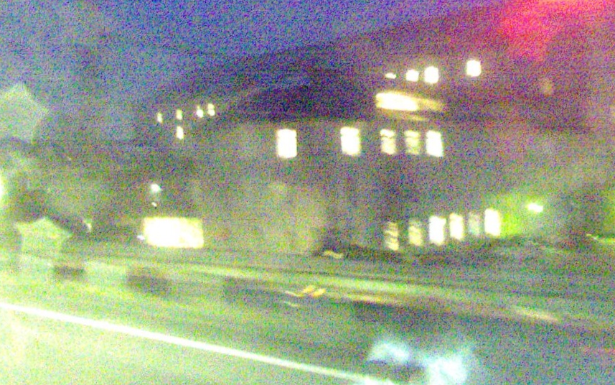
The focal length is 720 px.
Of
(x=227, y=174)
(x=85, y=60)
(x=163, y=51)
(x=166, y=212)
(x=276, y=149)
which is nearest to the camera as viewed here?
(x=85, y=60)

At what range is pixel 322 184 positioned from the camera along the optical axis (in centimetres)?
4810

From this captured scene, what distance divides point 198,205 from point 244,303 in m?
34.5

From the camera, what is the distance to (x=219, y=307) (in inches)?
898

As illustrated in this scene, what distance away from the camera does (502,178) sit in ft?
218

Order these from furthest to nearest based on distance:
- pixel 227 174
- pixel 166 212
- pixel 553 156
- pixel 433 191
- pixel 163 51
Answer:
pixel 553 156 → pixel 166 212 → pixel 433 191 → pixel 227 174 → pixel 163 51

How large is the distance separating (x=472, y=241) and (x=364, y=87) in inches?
679

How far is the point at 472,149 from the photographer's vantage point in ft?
208

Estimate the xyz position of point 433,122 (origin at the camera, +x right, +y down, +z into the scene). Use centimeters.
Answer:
(1020, -553, 5791)

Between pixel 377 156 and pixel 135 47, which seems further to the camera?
pixel 377 156

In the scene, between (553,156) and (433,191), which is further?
(553,156)

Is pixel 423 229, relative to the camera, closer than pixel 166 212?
Yes

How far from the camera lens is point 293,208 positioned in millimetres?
49625

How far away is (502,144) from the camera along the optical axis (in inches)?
2632

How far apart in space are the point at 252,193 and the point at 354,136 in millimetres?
8649

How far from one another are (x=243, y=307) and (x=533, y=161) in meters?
54.8

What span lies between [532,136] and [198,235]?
1394 inches

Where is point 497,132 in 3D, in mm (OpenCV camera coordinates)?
(17538, -5404, 66063)

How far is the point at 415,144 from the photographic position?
5668cm

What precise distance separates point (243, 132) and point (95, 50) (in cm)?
3470

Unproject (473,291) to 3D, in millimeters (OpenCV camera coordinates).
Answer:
(1451, 833, 6274)

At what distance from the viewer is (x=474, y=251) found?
56.7 metres

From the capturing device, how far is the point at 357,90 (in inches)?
2194
